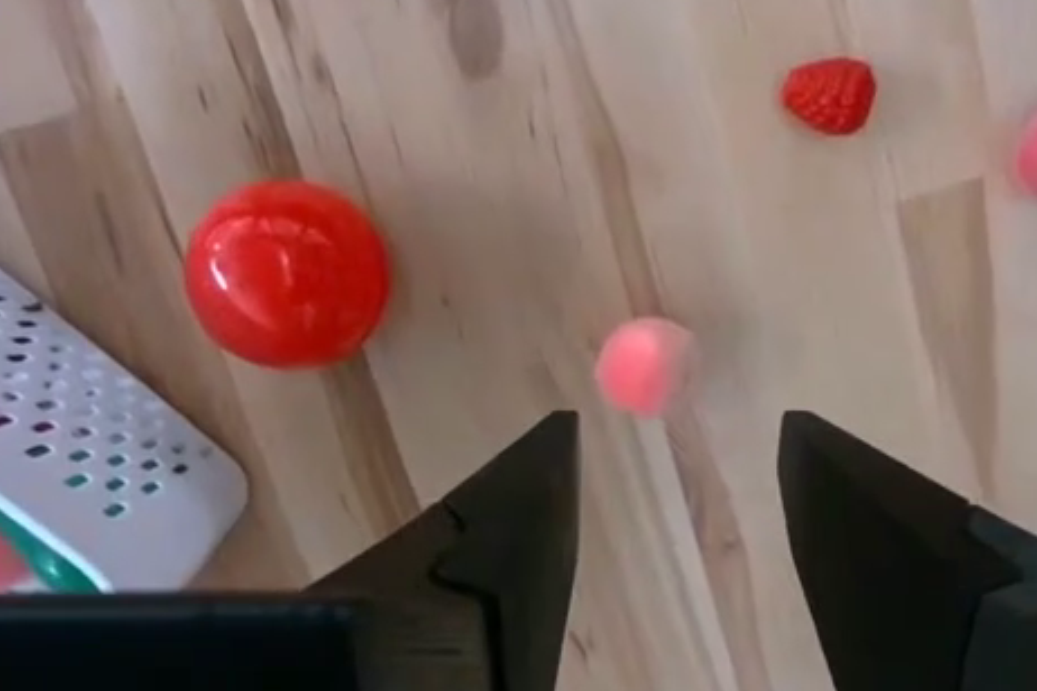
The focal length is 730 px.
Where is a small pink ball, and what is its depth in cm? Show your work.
Location: (645, 357)
Edge pixels: (627, 411), (657, 320)
Size in pixels = √((657 − 627)² + (411 − 320)²) = 96 px
Real size ≈ 2.9 cm
Depth = focal length × real size / size in pixels = 730 × 2.9 / 96 = 22.1 cm
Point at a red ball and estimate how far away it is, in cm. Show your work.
Location: (290, 283)
Edge pixels: (187, 273), (387, 273)
Size in pixels = 387 − 187 = 200 px
Real size ≈ 5.2 cm
Depth = focal length × real size / size in pixels = 730 × 5.2 / 200 = 19.0 cm
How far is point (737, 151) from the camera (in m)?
0.23
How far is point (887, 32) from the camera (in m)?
0.23
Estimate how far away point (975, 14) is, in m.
0.23
